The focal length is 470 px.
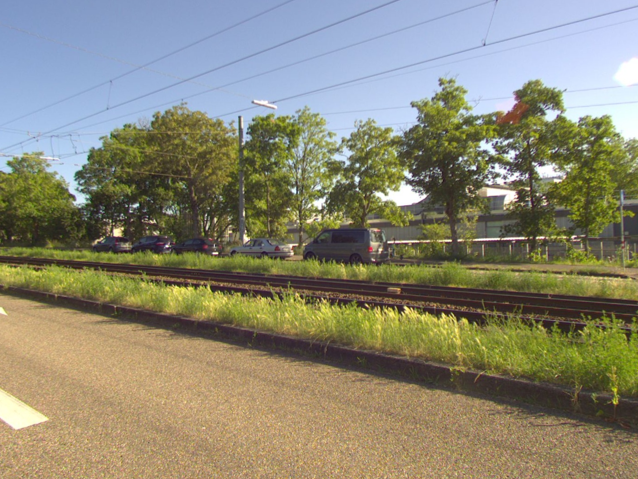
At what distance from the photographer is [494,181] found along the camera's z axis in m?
26.9

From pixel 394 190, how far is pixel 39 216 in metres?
52.9

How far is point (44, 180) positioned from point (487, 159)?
61361 mm

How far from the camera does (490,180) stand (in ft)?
88.5

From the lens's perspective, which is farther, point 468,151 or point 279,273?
point 468,151

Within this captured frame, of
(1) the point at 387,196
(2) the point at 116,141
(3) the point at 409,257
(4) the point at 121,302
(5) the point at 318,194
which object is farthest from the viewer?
(2) the point at 116,141

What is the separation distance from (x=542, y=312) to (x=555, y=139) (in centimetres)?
2016

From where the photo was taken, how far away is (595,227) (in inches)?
993

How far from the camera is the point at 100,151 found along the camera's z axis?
45.3 metres

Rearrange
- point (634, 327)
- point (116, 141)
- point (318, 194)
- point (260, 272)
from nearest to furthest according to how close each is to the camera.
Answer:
point (634, 327) < point (260, 272) < point (318, 194) < point (116, 141)

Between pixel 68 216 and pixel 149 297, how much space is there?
198 feet

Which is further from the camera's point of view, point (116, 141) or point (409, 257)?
point (116, 141)

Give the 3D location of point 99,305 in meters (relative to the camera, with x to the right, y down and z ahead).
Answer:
(-4.25, 1.23, 8.83)

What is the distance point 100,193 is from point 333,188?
83.0 ft

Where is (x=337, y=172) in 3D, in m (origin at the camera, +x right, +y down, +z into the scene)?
(1.41, -5.06, 35.97)

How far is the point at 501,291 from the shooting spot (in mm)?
11827

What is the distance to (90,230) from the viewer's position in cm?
5500

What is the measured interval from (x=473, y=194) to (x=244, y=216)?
64.5ft

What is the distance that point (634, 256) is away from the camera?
2520 centimetres

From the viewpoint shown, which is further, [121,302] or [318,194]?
[318,194]

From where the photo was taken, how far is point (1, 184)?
60.4 meters

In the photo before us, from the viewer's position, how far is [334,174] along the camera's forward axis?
37.1m

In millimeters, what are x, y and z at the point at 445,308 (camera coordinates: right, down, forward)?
(2488, 1315, 9439)
